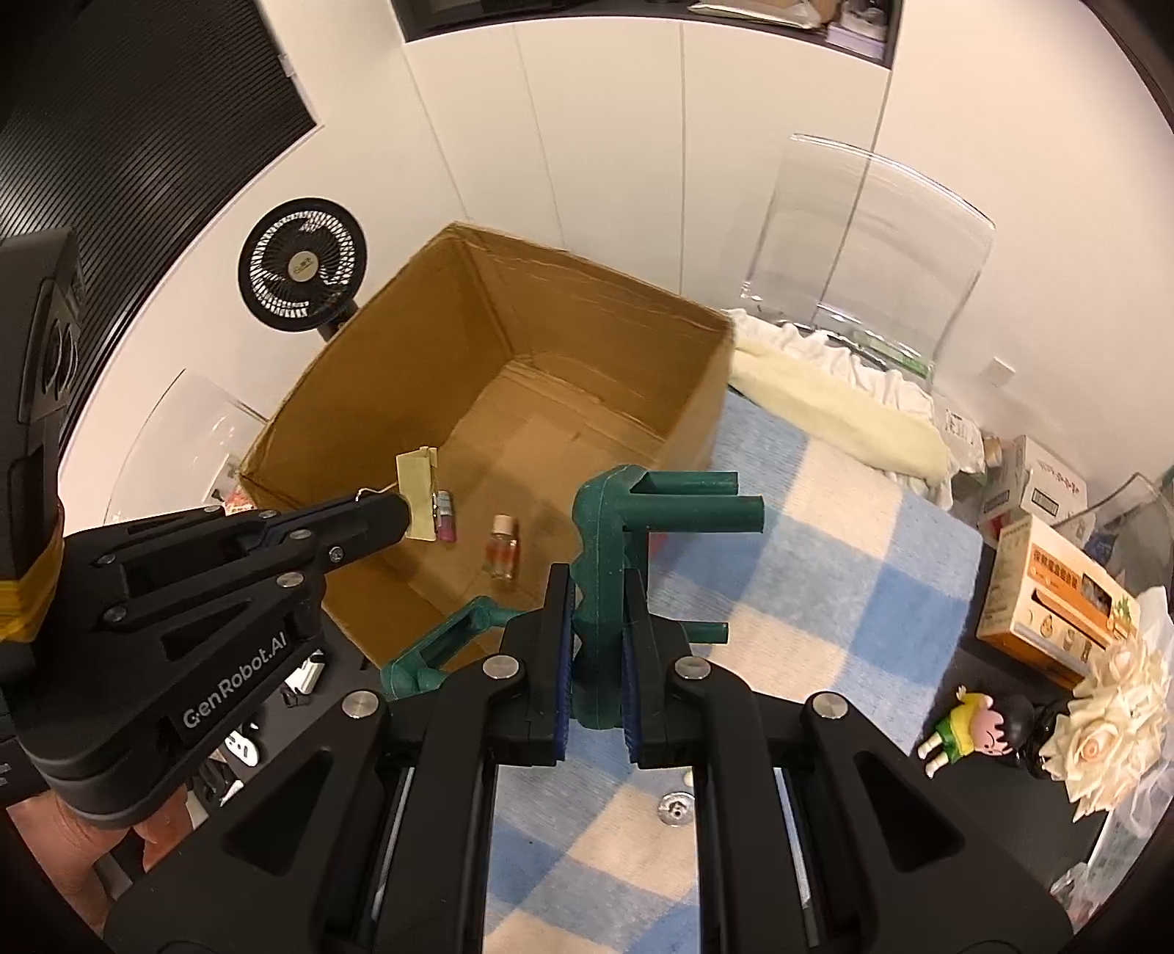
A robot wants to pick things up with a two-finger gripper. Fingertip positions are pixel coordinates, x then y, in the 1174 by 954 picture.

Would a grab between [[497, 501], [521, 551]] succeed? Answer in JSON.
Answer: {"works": false, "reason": "slips"}

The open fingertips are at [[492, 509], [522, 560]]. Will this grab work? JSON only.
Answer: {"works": false, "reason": "slips"}

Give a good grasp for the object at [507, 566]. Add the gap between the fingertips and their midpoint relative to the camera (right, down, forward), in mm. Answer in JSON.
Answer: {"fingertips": [[469, 558], [536, 531]], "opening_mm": 75, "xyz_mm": [-86, 80, 438]}

